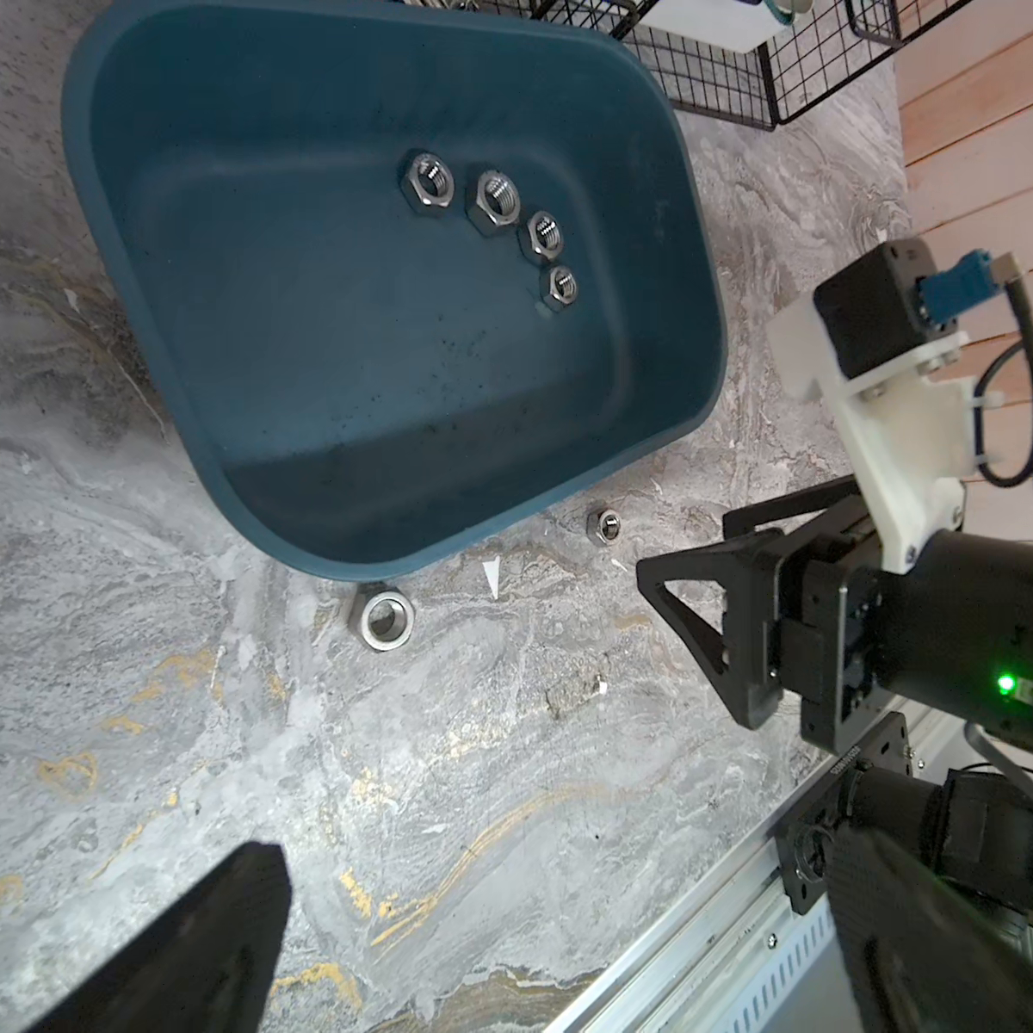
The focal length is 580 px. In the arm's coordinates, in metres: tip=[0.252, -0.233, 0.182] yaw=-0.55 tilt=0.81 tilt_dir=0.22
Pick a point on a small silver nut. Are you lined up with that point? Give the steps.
Small silver nut: at (428, 181)
Going straight down, the gripper lands at: (305, 686)
Gap right in the image ≈ 0.044 m
Gap up in the image ≈ 0.204 m
Image right, in the arm's axes = (cos(yaw), sin(yaw)) = (cos(-0.55), sin(-0.55)) = (0.853, -0.523)
Image up, in the arm's axes = (-sin(yaw), cos(yaw)) = (0.523, 0.853)
Move = gap right × image right + gap up × image up = 0.044 × (0.853, -0.523) + 0.204 × (0.523, 0.853) = (0.144, 0.151) m
New position = tip + move = (0.252, -0.233) + (0.144, 0.151) = (0.396, -0.082) m
Distance to move = √(0.144² + 0.151²) = 0.209 m
Lined up (within 0.02 m)? 0.209 ≥ 0.02, so no
